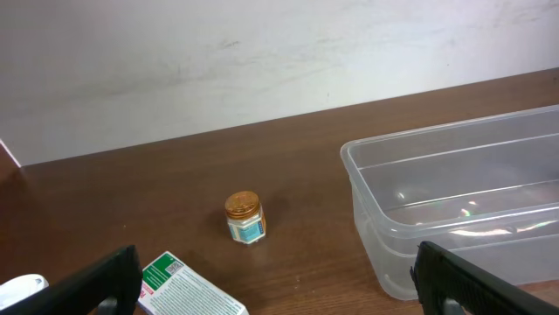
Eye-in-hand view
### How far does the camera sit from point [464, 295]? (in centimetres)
roughly 7.1 centimetres

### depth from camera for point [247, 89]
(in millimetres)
roughly 598 millimetres

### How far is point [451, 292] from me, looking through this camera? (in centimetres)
roughly 7.6 centimetres

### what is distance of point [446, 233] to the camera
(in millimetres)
roughly 209 millimetres

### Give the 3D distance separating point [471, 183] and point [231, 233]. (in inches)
roughly 12.0 inches

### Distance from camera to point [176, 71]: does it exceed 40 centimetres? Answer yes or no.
yes

